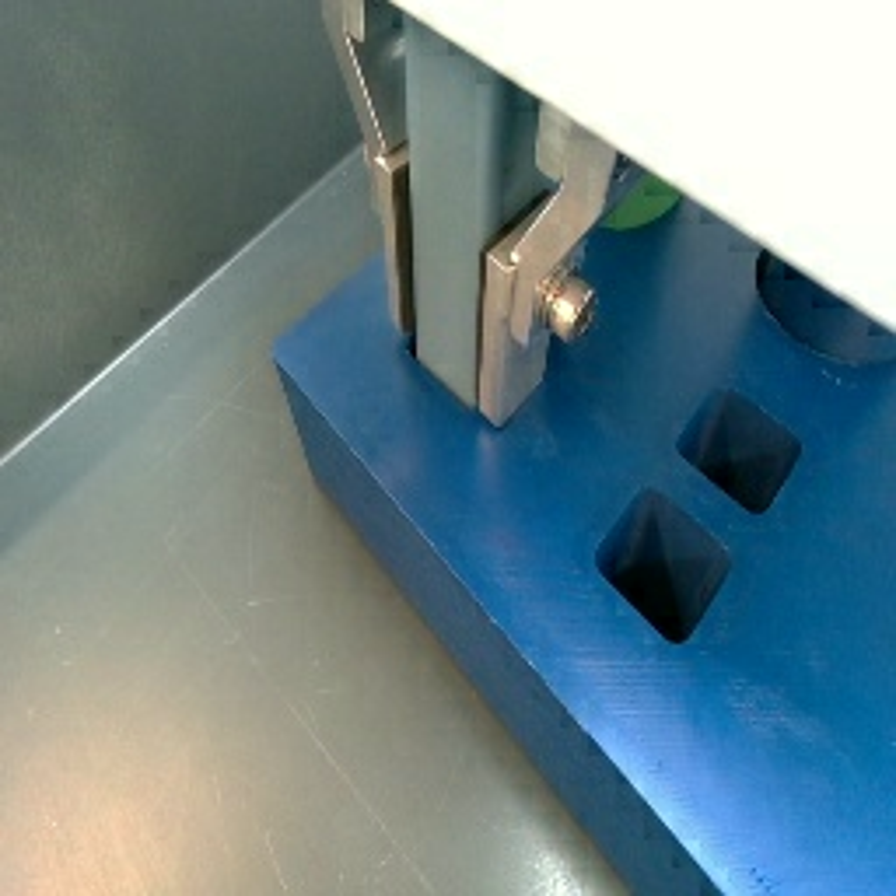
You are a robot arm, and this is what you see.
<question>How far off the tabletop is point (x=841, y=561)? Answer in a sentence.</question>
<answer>Its height is 0.049 m.</answer>
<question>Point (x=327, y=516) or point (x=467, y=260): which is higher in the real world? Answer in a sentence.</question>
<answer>Point (x=467, y=260) is higher.</answer>
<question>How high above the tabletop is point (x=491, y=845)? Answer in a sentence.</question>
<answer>It's 0.000 m up.</answer>
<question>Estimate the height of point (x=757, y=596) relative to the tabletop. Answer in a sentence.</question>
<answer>Its height is 0.049 m.</answer>
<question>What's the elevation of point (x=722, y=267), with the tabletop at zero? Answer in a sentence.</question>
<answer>Its height is 0.051 m.</answer>
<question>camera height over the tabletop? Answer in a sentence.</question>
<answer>It's 0.161 m up.</answer>
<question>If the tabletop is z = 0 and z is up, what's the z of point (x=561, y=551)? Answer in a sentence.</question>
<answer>Its height is 0.049 m.</answer>
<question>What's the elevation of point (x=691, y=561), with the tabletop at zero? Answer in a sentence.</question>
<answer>Its height is 0.041 m.</answer>
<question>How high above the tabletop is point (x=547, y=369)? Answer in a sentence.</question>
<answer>It's 0.051 m up.</answer>
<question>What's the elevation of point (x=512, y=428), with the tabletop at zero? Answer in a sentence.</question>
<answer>Its height is 0.050 m.</answer>
